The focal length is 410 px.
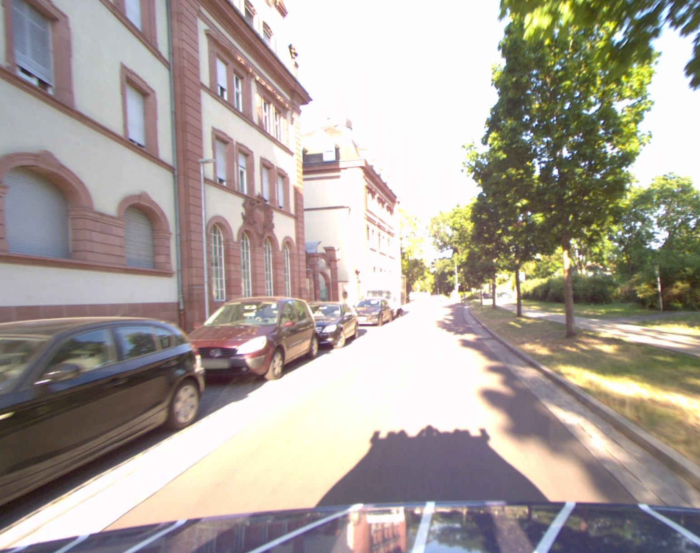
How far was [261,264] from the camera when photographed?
2347 centimetres

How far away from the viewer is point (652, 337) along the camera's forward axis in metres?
10.0

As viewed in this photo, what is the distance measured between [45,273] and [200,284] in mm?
6789

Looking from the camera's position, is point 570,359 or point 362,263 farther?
point 362,263

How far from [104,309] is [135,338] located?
9.73 meters

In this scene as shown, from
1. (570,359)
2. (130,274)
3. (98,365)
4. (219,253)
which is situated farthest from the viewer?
(219,253)

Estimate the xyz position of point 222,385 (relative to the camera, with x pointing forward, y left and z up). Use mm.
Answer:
(7658, 2096, -1896)

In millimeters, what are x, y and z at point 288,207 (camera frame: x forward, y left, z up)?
(26980, 3429, 4182)

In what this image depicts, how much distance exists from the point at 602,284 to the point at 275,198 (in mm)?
20604

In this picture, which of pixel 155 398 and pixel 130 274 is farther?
pixel 130 274

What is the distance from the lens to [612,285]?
23.4 m

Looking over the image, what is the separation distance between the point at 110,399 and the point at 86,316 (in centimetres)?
986

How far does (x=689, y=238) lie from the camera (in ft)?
196

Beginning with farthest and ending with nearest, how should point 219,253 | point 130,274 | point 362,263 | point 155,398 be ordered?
point 362,263
point 219,253
point 130,274
point 155,398

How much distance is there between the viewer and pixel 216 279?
68.7ft

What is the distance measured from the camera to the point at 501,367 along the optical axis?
28.6 ft

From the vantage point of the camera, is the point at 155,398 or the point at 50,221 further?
the point at 50,221

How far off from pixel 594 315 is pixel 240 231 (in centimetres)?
1800

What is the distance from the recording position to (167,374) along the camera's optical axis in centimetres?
519

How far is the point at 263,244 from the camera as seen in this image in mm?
23756

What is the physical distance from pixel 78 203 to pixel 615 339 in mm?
15291

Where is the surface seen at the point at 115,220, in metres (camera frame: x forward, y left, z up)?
(14.54, 6.93, 1.67)

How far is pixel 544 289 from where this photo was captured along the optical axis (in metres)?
36.4
